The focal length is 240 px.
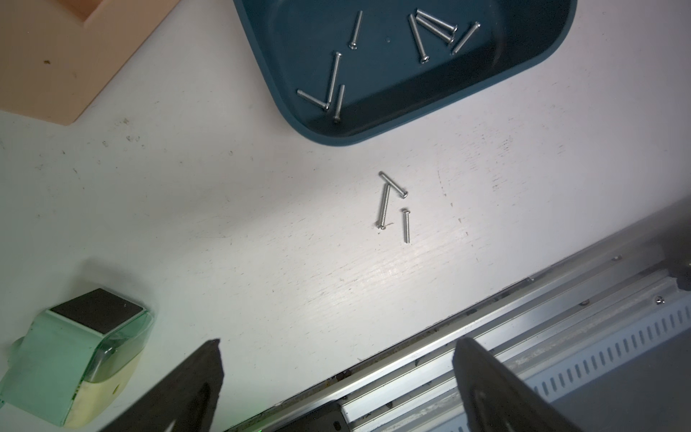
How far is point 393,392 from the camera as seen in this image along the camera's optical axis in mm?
269

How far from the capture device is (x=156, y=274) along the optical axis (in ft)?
0.78

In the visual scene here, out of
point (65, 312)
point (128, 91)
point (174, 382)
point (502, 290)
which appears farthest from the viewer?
point (502, 290)

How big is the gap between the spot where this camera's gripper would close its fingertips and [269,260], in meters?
0.17

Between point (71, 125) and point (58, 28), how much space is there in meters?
0.09

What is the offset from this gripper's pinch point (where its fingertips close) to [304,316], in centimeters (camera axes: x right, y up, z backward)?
(-3.9, -5.0, -15.8)

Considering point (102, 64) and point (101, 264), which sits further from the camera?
point (101, 264)

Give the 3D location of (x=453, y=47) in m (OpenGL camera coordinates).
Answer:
(0.112, 0.156, -0.243)

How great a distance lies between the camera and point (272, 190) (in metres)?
0.24

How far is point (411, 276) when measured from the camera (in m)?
0.26

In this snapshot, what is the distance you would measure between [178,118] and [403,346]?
1.034 ft

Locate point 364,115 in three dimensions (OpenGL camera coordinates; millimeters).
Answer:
(23, 91, -241)

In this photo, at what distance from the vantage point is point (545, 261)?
0.27 meters

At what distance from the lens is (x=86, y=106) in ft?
0.71

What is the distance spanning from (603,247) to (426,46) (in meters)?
0.29

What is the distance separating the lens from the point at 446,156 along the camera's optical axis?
25.3 centimetres

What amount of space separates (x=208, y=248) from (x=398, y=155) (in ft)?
0.69

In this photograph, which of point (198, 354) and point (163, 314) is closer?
point (198, 354)

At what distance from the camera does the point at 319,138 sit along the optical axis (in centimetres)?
17.7

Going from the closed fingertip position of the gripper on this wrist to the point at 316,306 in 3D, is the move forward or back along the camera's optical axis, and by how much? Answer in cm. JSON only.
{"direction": "forward", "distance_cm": 15.9}

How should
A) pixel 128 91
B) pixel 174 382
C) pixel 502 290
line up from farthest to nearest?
pixel 502 290
pixel 128 91
pixel 174 382

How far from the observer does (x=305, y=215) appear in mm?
245

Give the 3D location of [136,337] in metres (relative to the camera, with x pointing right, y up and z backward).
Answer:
(-0.185, -0.105, -0.218)

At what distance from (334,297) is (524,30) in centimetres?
29.8

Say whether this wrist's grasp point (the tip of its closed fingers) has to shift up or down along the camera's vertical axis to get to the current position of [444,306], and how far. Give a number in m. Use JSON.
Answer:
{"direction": "down", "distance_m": 0.046}

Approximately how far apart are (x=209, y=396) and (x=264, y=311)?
0.17 meters

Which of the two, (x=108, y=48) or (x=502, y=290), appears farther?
(x=502, y=290)
